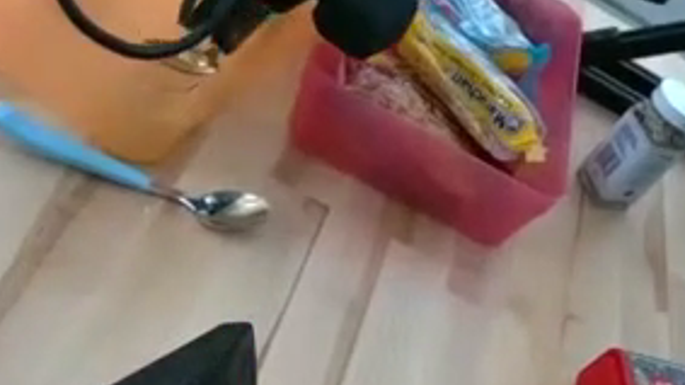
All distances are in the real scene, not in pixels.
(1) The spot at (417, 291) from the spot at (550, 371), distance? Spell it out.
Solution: Ten centimetres
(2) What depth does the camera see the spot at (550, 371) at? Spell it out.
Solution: Forty-eight centimetres
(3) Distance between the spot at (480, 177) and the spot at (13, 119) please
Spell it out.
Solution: Twenty-seven centimetres
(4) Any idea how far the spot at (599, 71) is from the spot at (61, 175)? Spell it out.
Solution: Forty-nine centimetres
